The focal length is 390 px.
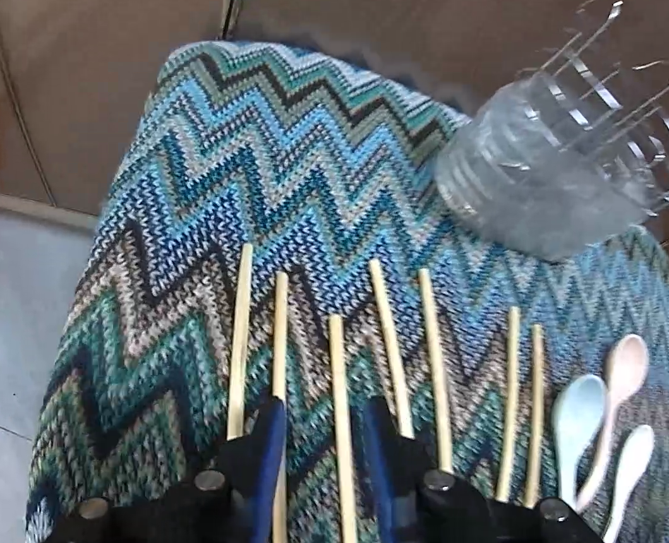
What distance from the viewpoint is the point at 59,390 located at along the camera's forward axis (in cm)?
12.6

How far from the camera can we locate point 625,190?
181 millimetres

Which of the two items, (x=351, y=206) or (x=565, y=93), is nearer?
(x=565, y=93)

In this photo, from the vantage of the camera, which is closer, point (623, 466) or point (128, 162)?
point (128, 162)

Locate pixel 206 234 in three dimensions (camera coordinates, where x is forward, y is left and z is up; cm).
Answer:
(17.8, 6.1, 1.8)

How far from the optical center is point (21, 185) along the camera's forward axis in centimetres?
47.0

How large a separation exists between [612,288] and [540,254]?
117 mm

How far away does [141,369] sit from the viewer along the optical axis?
144 millimetres

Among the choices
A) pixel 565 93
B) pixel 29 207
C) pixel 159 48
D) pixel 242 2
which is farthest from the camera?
pixel 29 207

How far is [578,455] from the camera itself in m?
0.20

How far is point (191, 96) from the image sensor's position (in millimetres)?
208

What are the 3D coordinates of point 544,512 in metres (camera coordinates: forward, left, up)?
(0.061, -0.044, -0.049)

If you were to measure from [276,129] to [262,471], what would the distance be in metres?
0.20

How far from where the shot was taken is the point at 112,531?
56 mm

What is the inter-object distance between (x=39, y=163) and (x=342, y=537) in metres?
0.58

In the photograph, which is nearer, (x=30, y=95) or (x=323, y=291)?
(x=323, y=291)

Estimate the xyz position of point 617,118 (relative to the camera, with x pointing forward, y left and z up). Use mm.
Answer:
(151, -147, 83)

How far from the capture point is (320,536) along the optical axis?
0.14 meters

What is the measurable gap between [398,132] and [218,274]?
16.6cm

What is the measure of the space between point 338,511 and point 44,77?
470 millimetres

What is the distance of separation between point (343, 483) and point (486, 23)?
31.1 centimetres

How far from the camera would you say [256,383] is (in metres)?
0.17

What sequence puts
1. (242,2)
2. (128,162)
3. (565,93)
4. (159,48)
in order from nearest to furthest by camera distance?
(565,93) → (128,162) → (242,2) → (159,48)
